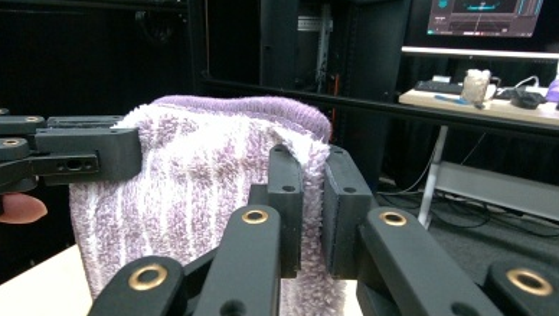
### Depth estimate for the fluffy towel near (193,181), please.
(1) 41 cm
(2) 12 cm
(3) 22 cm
2

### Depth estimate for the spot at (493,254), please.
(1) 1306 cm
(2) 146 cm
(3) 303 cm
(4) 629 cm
2

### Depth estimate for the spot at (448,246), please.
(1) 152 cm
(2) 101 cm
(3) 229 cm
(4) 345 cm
1

